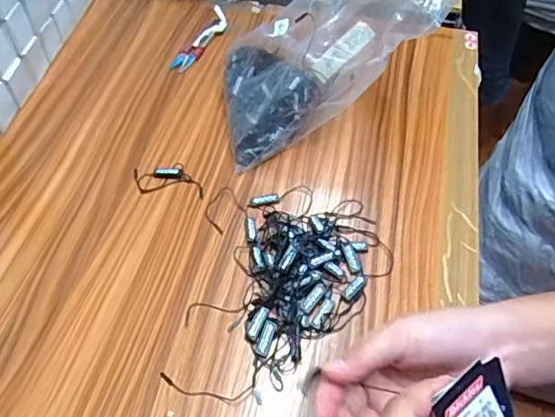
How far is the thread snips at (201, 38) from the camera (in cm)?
65.9
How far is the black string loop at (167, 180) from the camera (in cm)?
52.3
